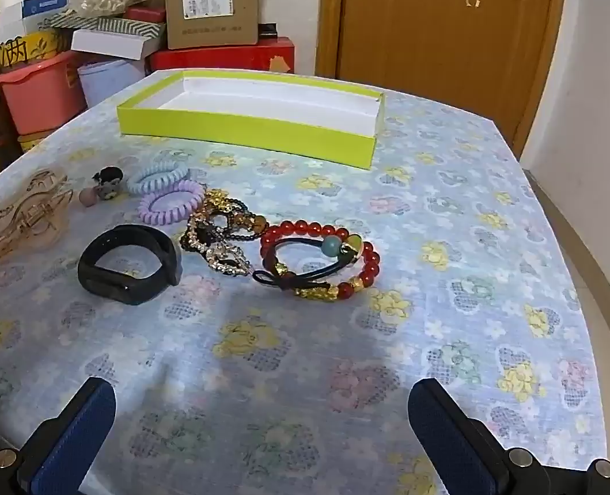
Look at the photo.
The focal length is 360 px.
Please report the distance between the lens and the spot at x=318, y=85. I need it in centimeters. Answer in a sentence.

From the viewpoint of this photo, the spot at x=318, y=85 is 41.7 centimeters away.

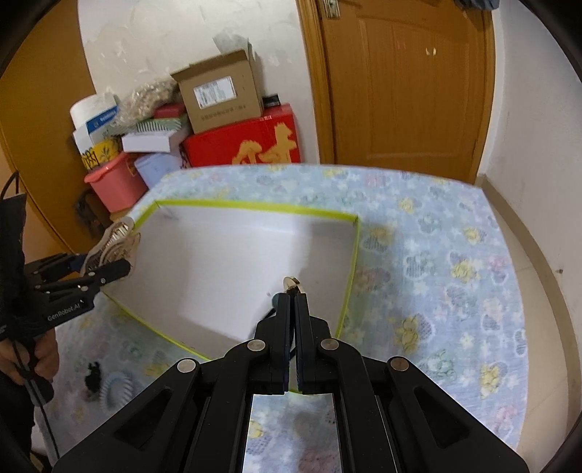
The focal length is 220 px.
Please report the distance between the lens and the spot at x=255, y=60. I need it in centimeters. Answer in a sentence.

From the viewpoint of this photo, the spot at x=255, y=60 is 60.5 centimeters away.

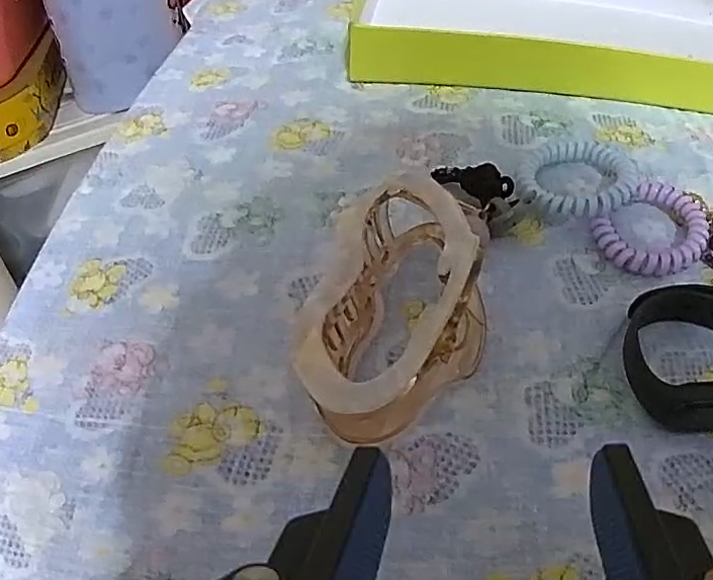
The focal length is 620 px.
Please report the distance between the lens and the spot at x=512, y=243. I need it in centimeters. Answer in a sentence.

From the viewpoint of this photo, the spot at x=512, y=243 is 23.6 centimeters away.

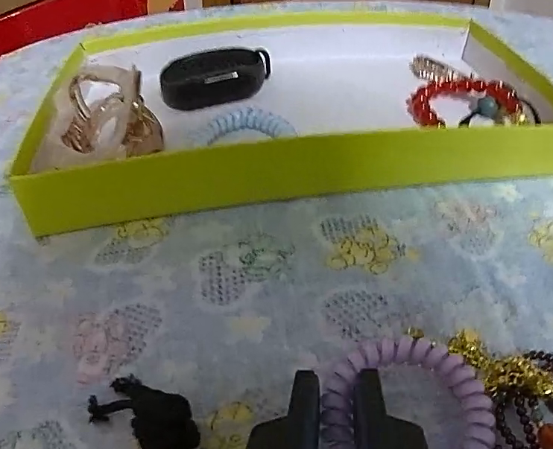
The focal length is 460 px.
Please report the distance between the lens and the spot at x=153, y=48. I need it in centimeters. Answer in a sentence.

From the viewpoint of this photo, the spot at x=153, y=48 is 28.2 centimeters away.

